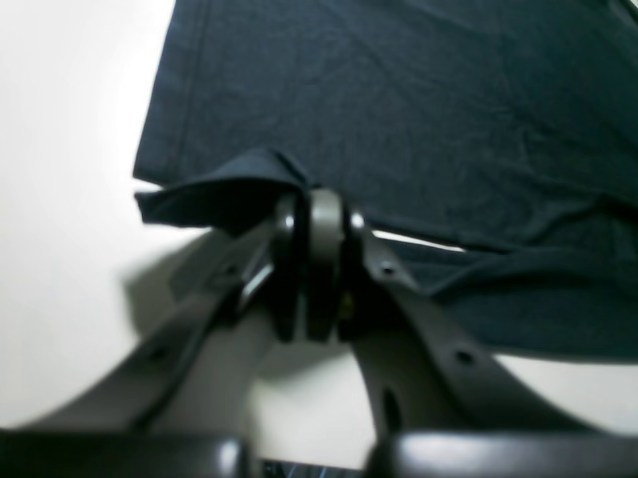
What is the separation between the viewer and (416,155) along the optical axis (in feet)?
0.826

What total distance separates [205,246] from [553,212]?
0.853 feet

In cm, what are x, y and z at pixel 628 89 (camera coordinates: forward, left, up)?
(41.7, -35.4, 17.1)

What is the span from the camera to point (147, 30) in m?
0.216

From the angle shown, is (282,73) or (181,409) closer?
(181,409)

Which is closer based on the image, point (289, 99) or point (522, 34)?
point (289, 99)

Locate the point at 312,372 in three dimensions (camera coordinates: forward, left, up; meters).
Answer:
(0.174, 0.003, -0.065)

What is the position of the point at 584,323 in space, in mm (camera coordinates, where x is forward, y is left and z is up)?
(250, -183, -59)

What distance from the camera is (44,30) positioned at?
0.632 ft

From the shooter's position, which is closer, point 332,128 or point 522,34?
point 332,128

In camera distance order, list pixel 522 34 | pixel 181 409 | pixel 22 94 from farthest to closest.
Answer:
pixel 522 34 > pixel 22 94 > pixel 181 409

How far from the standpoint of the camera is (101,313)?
15.2 centimetres

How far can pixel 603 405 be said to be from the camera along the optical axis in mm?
230

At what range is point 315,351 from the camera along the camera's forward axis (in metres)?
0.178

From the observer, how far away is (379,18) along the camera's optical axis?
29.6 centimetres

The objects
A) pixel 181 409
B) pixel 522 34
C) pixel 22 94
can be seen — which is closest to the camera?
pixel 181 409

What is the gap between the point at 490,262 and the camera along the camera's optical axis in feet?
0.776

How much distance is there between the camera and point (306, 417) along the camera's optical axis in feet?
0.542

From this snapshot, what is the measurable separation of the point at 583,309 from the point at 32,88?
1.189 ft

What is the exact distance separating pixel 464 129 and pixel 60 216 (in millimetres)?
270

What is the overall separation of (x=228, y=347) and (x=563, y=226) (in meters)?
0.293

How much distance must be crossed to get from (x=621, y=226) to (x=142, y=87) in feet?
1.254

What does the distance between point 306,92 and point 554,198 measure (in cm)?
21.1
